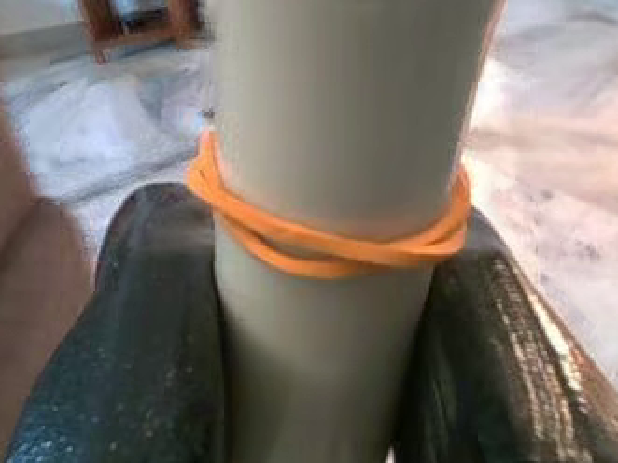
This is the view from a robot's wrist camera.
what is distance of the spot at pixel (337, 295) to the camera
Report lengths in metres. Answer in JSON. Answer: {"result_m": 0.065}
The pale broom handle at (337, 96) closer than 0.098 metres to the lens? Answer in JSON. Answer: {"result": true}
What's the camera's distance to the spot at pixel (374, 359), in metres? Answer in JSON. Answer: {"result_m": 0.072}
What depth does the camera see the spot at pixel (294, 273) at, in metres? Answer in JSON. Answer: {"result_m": 0.063}
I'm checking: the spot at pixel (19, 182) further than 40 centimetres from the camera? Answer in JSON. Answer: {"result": true}
